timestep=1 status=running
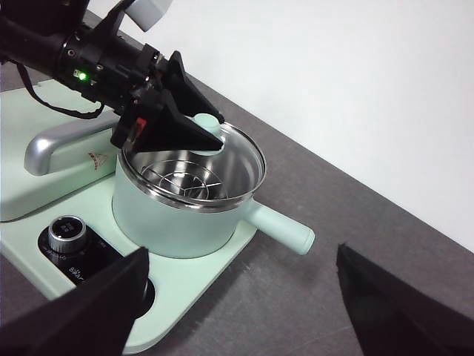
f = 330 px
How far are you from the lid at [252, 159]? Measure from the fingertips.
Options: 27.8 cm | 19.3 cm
27.8 cm
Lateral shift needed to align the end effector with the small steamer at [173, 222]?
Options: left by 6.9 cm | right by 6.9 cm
left by 6.9 cm
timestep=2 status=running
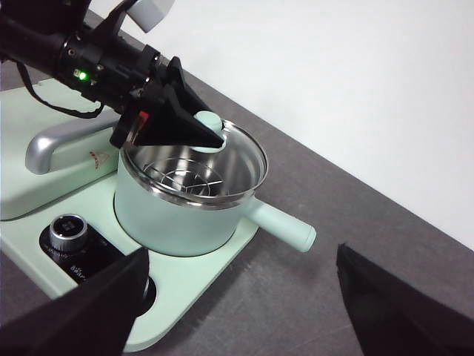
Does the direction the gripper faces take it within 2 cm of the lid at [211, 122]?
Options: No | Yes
No
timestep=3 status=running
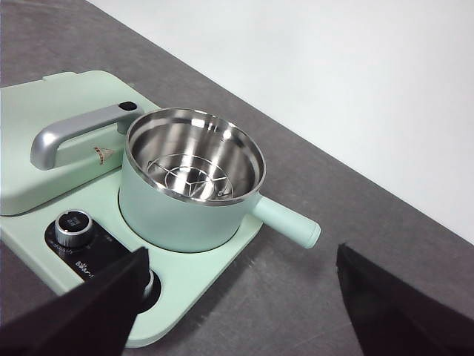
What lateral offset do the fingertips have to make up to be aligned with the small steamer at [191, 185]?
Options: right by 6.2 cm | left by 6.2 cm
left by 6.2 cm
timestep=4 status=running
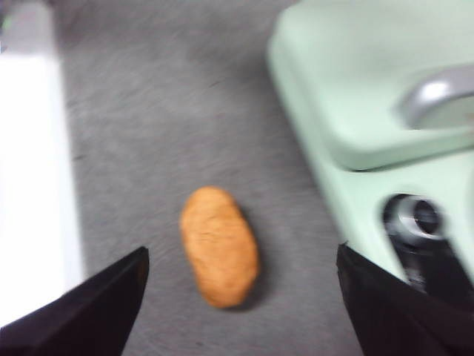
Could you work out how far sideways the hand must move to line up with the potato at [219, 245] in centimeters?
left by 1.8 cm
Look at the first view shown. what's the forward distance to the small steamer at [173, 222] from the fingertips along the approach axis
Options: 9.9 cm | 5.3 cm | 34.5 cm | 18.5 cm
18.5 cm
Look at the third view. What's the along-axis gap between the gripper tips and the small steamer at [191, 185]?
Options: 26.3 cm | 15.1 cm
26.3 cm
